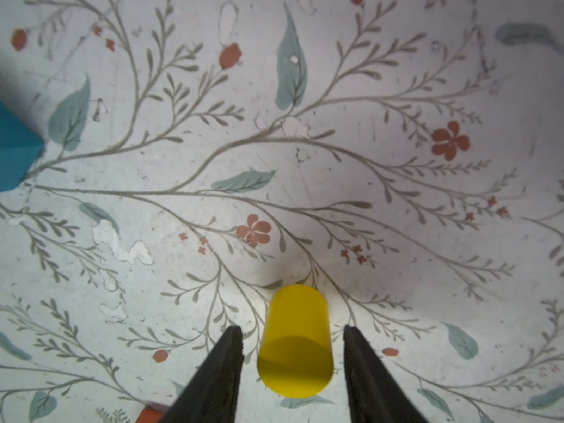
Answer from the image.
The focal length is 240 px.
The distance from the camera to point (539,130) is 3.4 inches.
The distance from the camera to point (562,68) is 3.1 inches.
The distance from the camera to point (535,388) is 4.7 inches.
The distance from the camera to point (290,102) is 3.6 inches.
The distance from the camera to point (547,81) is 3.2 inches.
The distance from the camera to point (228,314) is 4.9 inches.
